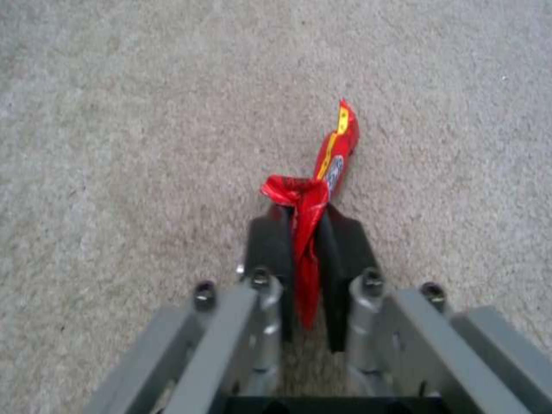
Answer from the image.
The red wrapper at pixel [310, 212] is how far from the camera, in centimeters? The depth is 11.3 cm.
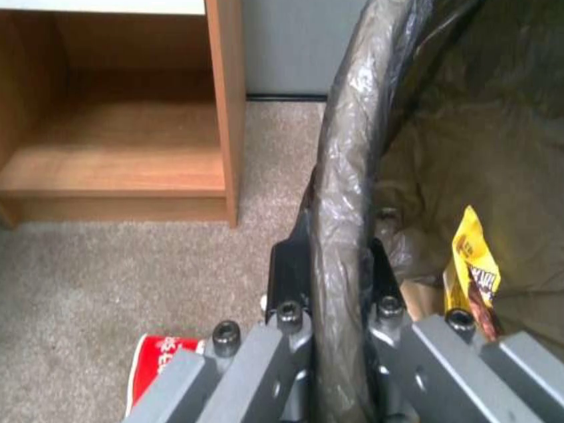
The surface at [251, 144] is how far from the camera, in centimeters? The depth is 69.4 cm.
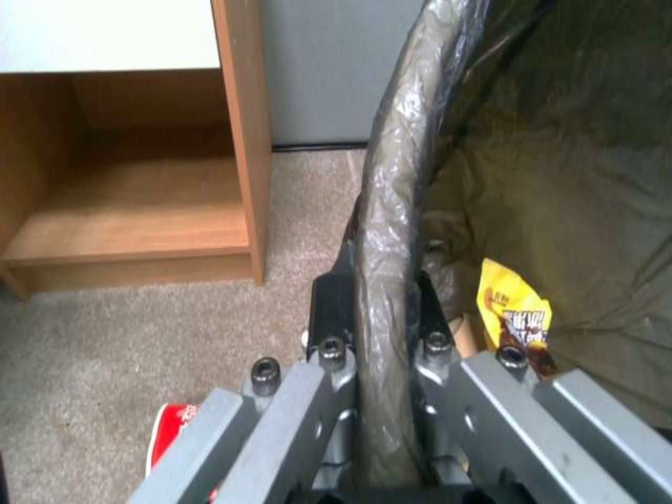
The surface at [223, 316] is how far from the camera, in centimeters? The depth is 53.4 cm.
